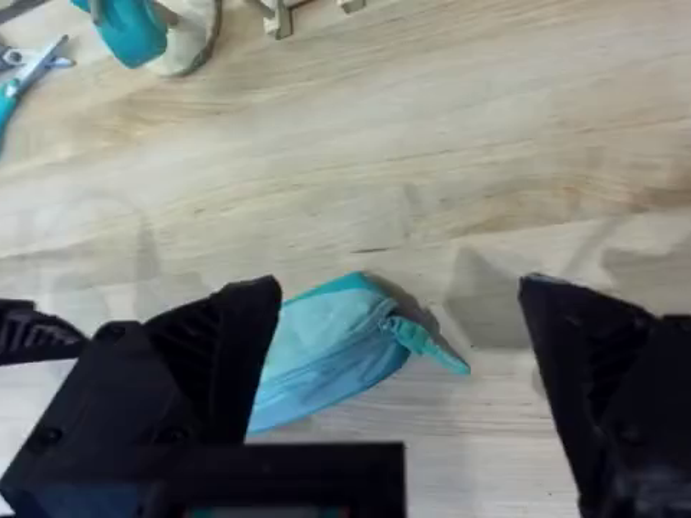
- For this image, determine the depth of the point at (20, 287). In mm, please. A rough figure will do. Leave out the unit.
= 611
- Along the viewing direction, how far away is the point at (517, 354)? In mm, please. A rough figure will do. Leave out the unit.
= 340
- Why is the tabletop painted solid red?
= The tabletop isn't red; it's a pale wood colour with visible grain.
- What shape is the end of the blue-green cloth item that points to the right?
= A narrow, tapering tail
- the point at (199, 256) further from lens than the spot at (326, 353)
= yes
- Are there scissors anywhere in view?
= Yes, at the left edge.
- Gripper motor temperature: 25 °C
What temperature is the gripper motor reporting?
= The gripper motor is reporting 25 °C.
